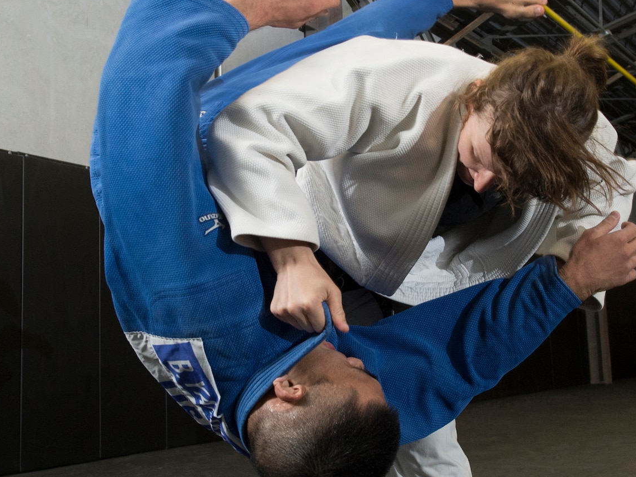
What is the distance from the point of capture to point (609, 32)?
23.5ft

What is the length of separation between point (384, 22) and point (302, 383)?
2.76ft

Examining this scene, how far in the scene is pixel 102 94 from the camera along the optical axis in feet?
3.72

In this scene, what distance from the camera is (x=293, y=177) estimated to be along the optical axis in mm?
1112

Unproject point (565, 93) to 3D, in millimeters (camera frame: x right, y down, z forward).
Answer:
(404, -237, 1131)

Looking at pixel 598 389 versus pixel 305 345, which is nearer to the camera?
pixel 305 345

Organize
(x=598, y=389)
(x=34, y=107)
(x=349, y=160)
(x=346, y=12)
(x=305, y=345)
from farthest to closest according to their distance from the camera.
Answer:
(x=598, y=389), (x=346, y=12), (x=34, y=107), (x=349, y=160), (x=305, y=345)

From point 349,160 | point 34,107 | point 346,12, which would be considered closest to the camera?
point 349,160

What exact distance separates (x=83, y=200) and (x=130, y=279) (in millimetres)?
3425

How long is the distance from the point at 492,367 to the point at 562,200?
0.38m

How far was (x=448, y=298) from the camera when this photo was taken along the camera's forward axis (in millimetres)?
1439

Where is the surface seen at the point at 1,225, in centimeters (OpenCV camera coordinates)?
(-170, -7, 394)

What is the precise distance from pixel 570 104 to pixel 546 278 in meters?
0.36

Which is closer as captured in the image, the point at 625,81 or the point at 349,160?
the point at 349,160

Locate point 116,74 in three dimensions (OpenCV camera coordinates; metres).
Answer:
(-0.31, -0.25, 1.11)

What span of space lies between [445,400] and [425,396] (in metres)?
0.05

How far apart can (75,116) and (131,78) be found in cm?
364

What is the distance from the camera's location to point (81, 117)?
14.8 feet

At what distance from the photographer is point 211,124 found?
115 cm

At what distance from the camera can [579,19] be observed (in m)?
7.36

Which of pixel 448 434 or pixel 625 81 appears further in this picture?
pixel 625 81

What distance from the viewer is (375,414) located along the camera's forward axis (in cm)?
109

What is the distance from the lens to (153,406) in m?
4.59
